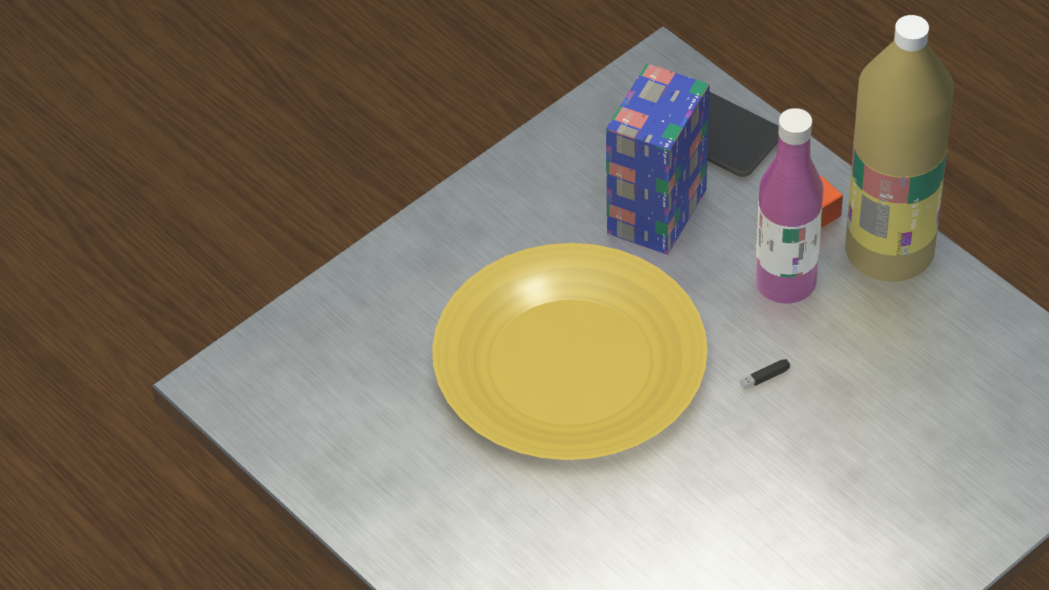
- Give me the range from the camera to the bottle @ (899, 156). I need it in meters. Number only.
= 2.92
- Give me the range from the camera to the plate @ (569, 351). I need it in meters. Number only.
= 3.01
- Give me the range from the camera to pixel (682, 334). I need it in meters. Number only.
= 3.00
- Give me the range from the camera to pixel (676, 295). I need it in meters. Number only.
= 3.03
